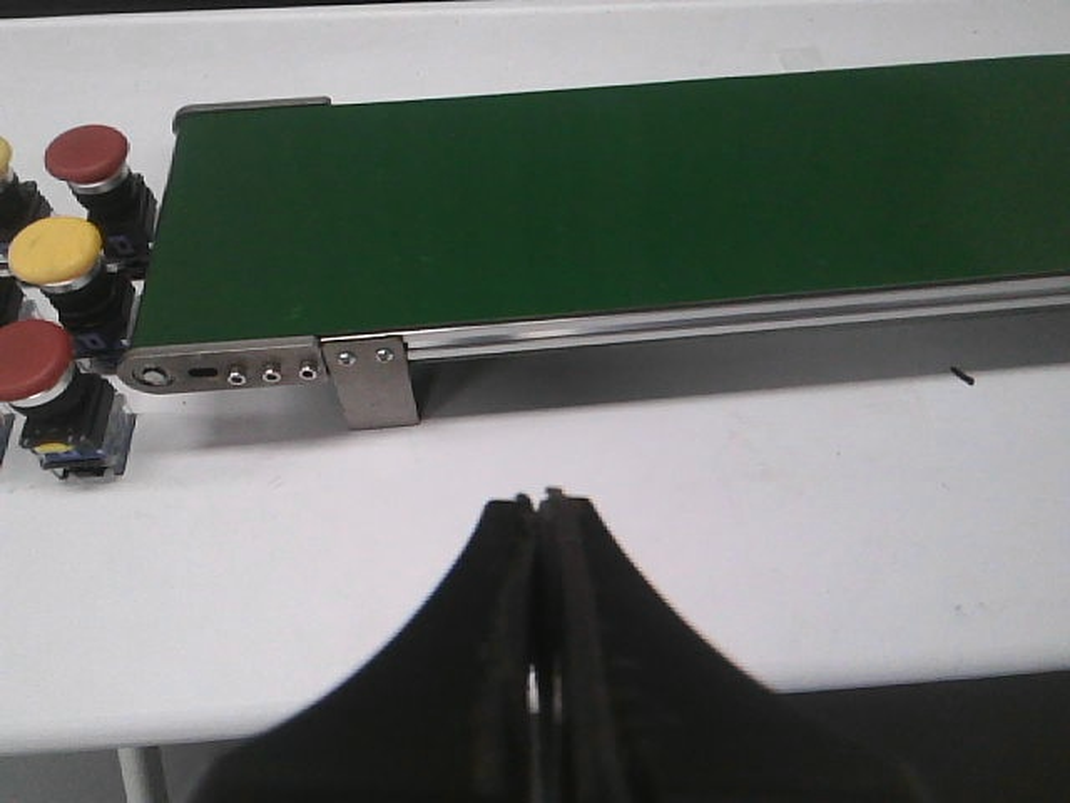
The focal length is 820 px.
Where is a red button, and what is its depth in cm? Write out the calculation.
Position in the image: (87, 154)
Opposite edges: (45, 153), (126, 153)
Size in the image = 126 − 45 = 81 px
Actual size ≈ 3.7 cm
Distance = focal length × actual size / size in the image = 820 × 3.7 / 81 = 37.5 cm
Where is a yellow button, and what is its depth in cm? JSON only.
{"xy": [57, 250], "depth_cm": 36.2}
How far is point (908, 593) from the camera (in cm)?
35.1
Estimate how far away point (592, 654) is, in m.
0.078
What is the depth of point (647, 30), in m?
0.590
